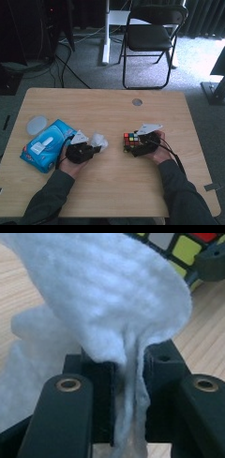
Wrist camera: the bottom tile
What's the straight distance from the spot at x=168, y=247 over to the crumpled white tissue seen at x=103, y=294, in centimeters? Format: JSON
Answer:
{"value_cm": 11.6}
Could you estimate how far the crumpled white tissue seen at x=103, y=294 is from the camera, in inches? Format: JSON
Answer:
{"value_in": 3.3}
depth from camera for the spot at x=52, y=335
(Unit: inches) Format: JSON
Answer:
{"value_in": 4.4}
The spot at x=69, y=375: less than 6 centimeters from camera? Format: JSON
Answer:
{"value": false}
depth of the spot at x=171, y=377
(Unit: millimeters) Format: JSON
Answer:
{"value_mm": 80}
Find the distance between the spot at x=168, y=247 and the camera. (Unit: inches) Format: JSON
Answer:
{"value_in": 7.2}
